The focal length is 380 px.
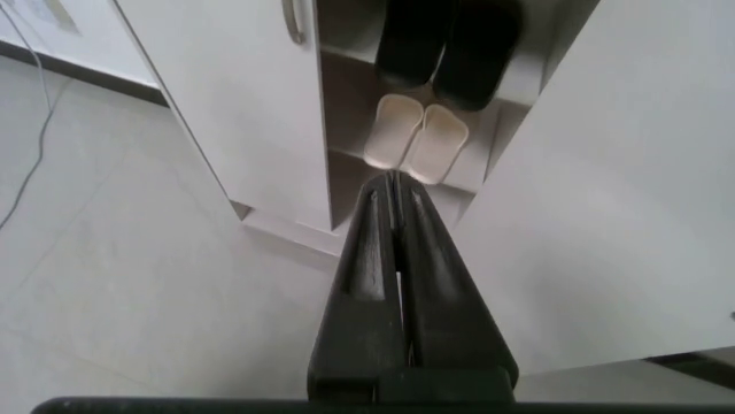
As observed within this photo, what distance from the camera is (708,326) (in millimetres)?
505

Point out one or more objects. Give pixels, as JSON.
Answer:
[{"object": "white slippers", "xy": [416, 136]}, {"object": "open door", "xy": [620, 207]}]
